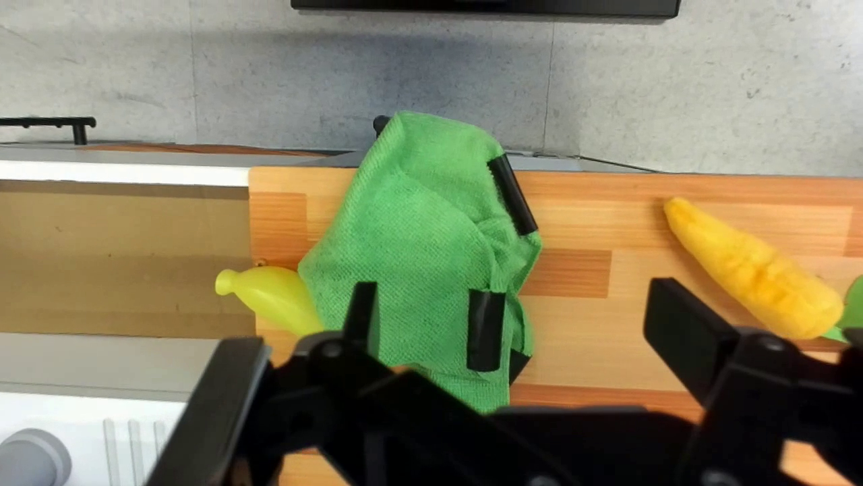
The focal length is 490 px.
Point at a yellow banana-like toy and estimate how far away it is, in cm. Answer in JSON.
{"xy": [276, 298], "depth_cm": 29.9}
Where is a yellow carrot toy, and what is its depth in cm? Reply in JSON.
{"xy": [755, 270], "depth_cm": 25.3}
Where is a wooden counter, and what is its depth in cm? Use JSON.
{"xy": [580, 324], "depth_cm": 30.4}
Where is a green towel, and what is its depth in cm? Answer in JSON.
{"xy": [418, 237], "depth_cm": 27.2}
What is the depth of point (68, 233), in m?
0.421
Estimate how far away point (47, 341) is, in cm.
43.4
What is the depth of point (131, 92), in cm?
88.9
